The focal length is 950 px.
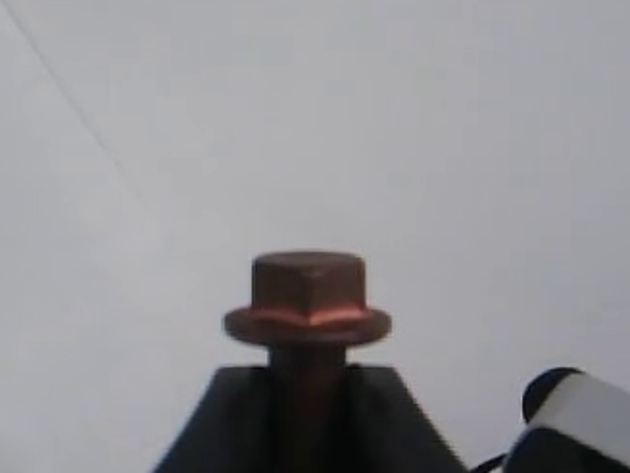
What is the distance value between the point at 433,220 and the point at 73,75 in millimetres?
288

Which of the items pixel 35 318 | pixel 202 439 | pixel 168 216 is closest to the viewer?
pixel 202 439

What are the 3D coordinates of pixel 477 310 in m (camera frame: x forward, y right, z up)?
(0.648, 0.110, -0.050)

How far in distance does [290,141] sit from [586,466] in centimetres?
48.1

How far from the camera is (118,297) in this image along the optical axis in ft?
2.016

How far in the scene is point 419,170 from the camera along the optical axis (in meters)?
0.638

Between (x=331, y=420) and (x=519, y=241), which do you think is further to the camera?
(x=519, y=241)

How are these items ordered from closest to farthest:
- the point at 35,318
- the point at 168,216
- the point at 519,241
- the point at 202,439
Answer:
the point at 202,439, the point at 35,318, the point at 519,241, the point at 168,216

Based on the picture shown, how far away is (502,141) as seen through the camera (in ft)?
2.029

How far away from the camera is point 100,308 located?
0.592m

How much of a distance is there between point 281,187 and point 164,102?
0.352ft

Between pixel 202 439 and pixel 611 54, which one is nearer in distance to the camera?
pixel 202 439

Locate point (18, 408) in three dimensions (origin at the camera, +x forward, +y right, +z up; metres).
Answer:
(0.485, -0.150, -0.087)

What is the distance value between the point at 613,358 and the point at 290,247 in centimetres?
22.8

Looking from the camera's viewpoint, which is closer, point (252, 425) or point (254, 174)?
point (252, 425)

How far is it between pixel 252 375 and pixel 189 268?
0.600m

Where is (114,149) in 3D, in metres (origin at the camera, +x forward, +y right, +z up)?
(0.704, -0.150, 0.065)

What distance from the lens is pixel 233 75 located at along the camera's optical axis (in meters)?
0.664

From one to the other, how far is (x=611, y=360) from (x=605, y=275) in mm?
57

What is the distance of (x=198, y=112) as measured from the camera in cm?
67.8

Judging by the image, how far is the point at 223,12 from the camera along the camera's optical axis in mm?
655

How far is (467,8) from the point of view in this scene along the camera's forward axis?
606 millimetres

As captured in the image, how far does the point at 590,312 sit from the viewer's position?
627 millimetres
